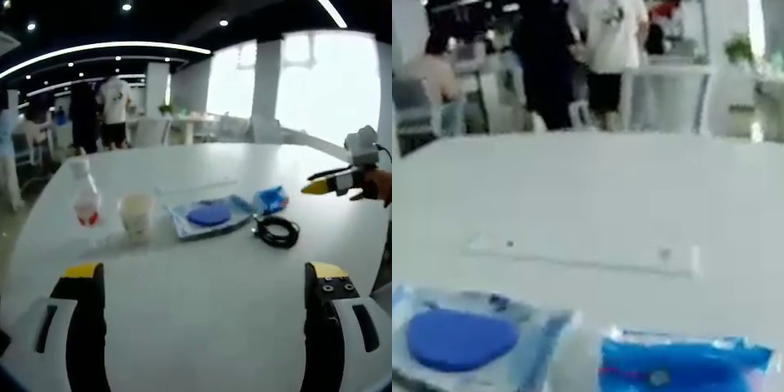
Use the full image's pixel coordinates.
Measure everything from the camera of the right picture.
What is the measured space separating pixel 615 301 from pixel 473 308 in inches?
5.64

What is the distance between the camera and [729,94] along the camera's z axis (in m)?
4.178

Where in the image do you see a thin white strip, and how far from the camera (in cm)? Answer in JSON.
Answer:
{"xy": [584, 253], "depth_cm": 43.7}

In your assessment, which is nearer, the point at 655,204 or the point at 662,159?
the point at 655,204

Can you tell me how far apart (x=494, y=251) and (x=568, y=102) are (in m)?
2.106

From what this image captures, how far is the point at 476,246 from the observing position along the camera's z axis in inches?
18.31

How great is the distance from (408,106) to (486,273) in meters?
2.671

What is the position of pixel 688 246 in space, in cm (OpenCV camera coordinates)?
(12.6, 5.9, 44.4)

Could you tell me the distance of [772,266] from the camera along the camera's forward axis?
0.394 metres

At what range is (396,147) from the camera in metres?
2.527

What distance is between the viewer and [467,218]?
0.545 meters

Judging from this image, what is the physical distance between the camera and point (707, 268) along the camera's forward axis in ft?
1.305

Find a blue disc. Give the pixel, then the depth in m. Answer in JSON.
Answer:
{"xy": [461, 346], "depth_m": 0.280}

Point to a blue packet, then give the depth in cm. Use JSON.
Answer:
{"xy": [669, 387], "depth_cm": 23.4}

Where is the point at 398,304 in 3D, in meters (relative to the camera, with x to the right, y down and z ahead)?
(-0.192, 0.109, 0.325)

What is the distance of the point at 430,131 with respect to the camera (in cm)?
268.2

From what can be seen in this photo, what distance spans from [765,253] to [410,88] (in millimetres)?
2801

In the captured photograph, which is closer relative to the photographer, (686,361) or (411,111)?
(686,361)

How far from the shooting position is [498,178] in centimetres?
70.4

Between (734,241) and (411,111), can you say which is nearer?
(734,241)
